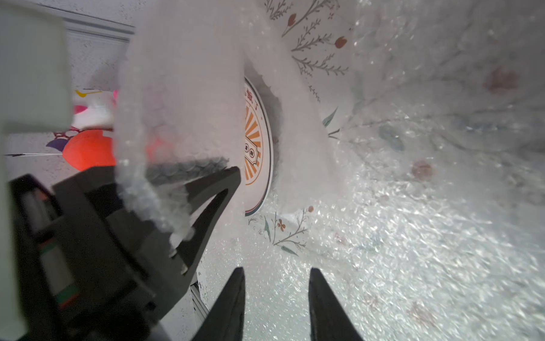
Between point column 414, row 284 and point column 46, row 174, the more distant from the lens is point column 46, row 174.
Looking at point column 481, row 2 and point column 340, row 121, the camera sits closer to point column 481, row 2.
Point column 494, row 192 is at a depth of 102 millimeters.
